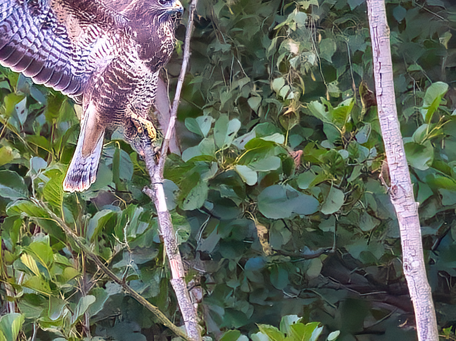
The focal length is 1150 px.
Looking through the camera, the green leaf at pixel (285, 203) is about 6.7 ft away.
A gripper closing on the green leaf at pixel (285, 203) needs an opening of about 0.2 ft.
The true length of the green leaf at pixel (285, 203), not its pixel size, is 0.4 ft.
